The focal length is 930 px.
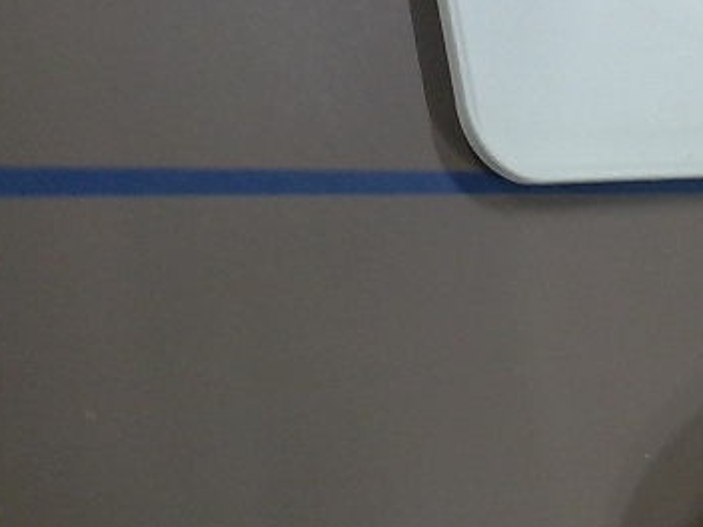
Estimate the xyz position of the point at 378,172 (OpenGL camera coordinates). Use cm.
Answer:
(1.1, 3.5, -36.1)

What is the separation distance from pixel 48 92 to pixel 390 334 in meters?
0.143

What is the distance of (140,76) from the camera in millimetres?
326

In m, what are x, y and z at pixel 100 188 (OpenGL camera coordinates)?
(-0.081, 0.024, -0.311)

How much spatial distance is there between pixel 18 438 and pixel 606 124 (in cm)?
28.1

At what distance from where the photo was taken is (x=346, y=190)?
13.91 inches

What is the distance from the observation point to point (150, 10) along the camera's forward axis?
333 mm

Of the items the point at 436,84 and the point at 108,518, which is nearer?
the point at 108,518

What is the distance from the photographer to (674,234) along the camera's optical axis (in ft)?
1.414

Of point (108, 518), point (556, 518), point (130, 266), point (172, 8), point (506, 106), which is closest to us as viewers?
point (108, 518)

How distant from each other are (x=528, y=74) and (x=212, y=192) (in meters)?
0.157

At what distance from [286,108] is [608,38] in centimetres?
17.4

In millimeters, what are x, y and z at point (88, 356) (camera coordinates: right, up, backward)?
(-82, -29, -297)

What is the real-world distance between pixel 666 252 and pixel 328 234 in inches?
6.89

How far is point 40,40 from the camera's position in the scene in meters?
0.313

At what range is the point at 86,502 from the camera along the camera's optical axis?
287 mm

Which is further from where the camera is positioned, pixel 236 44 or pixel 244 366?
pixel 236 44

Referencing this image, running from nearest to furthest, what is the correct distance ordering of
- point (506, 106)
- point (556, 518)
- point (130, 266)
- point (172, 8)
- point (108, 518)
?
point (108, 518), point (130, 266), point (172, 8), point (556, 518), point (506, 106)

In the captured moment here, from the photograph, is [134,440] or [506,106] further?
[506,106]

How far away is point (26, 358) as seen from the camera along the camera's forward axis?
289 millimetres

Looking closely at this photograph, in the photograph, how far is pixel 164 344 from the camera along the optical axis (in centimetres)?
30.9

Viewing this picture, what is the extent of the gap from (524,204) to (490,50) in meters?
0.067

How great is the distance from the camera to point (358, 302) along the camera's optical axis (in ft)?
1.134
